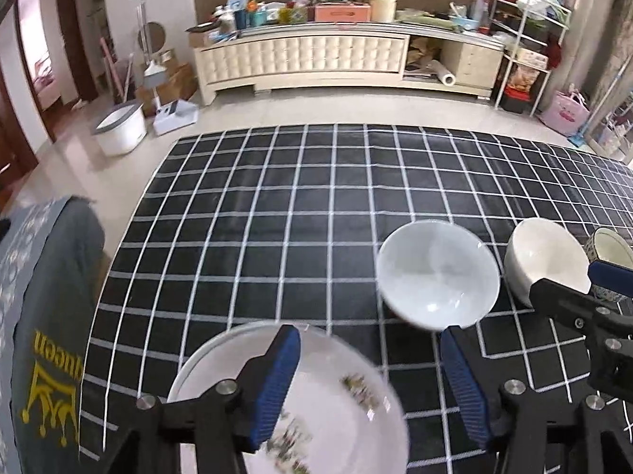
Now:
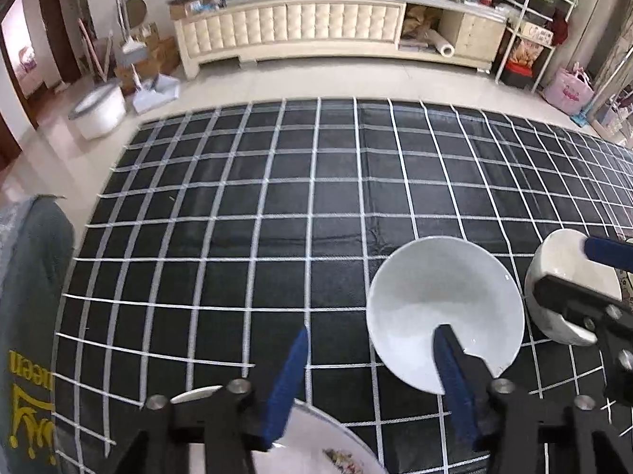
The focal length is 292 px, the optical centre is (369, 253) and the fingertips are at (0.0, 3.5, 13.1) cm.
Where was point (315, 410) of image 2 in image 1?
[334, 341]
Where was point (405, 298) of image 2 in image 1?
[404, 269]
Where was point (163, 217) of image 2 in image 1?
[206, 213]
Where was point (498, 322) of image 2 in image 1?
[479, 289]
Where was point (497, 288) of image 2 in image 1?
[478, 263]
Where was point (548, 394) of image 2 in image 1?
[539, 367]
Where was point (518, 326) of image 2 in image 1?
[493, 290]
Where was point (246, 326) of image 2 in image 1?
[279, 294]
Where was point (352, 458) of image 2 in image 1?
[365, 380]
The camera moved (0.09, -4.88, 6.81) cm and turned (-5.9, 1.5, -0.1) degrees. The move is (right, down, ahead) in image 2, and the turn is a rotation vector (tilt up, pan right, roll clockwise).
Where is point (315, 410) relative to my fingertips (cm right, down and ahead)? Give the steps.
Match in image 1: (334, 341)
Lens distortion: too large to triangulate
Depth by eye ~ 15.4 cm
Right of the camera ~ -3.2 cm
Down from the camera ~ 9.3 cm
Offset = (right, down, depth) - fingertips = (-3.2, 9.3, 15.4) - (0.0, 3.5, 13.1) = (-3.2, 5.8, 2.3) cm
If I closed now, would that point be between the fingertips? no
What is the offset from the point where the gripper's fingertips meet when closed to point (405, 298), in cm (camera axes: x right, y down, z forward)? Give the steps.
Match in image 1: (404, 269)
Lens distortion: small
Without the rotation = (404, 269) rotated by (5.9, -1.5, 0.1) degrees = (396, 239)
Disparity in y = 239 - 298 = -59 px
Pixels from centre = 239 - 253 = -14 px
Depth = (focal length * move down - pixels from centre * move ahead) / disparity = (292 * (-4.88) - (-14) * 6.81) / (-59) = (-1424.96 - (-95.34)) / (-59) = -1329.62 / (-59) = 22.5 cm
Right of the camera = (x - centre x) * depth / focal length = (405 - 369) * 22.5 / 292 = 2.8 cm
Down from the camera = (y - centre y) * depth / focal length = (298 - 253) * 22.5 / 292 = 3.5 cm
Offset = (right, down, depth) - fingertips = (2.8, 3.5, 22.5) - (0.0, 3.5, 13.1) = (2.8, 0.0, 9.4) cm
If I closed now, would that point be between the fingertips? no
